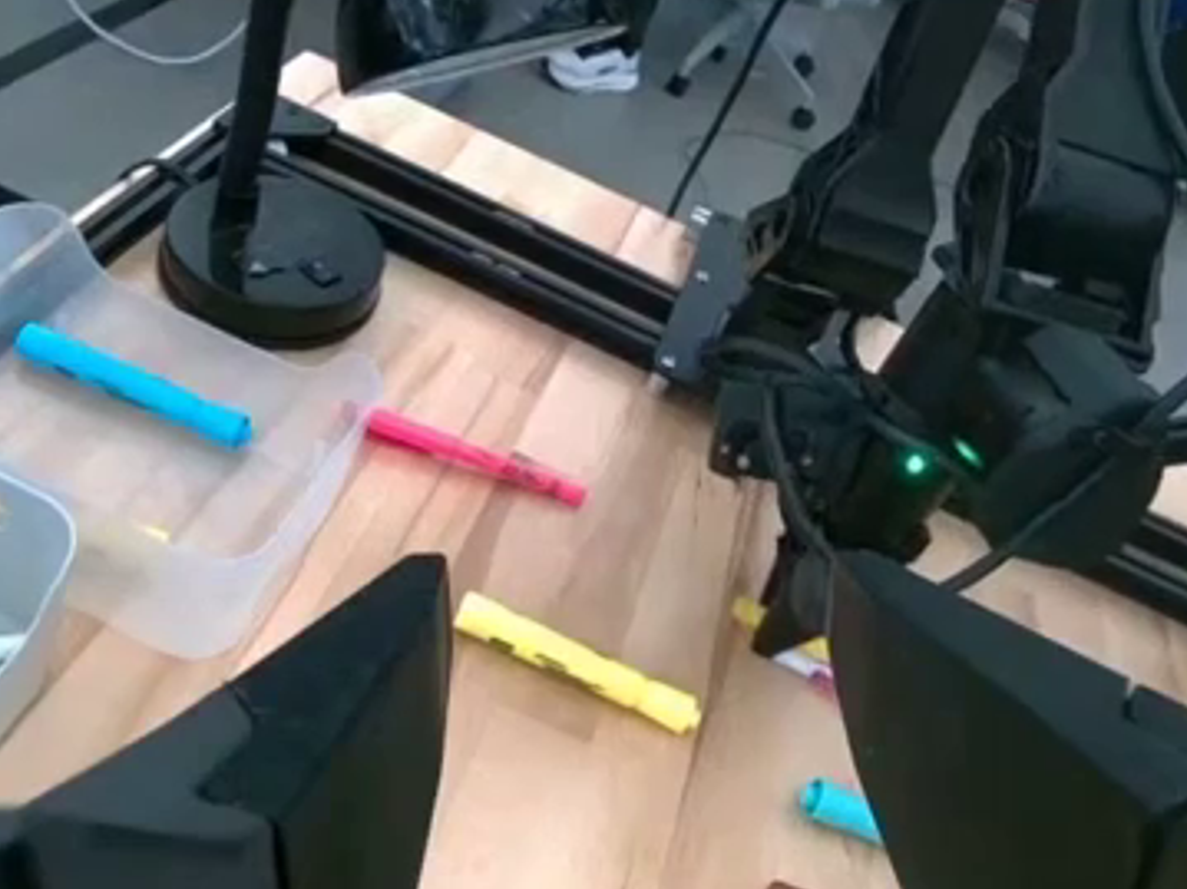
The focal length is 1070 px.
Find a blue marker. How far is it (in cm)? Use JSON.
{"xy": [47, 348], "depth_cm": 51.3}
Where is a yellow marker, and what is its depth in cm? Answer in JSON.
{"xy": [487, 622], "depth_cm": 49.2}
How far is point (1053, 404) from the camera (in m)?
0.38
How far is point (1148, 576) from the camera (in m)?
0.67
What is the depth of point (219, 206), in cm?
60.8
